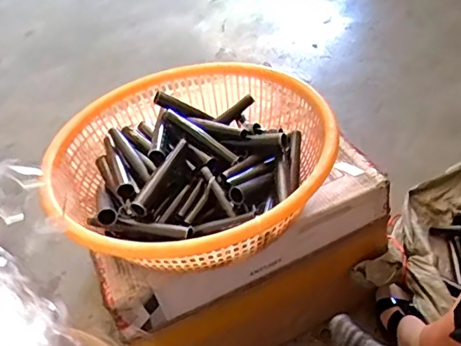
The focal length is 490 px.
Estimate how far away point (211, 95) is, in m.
0.671
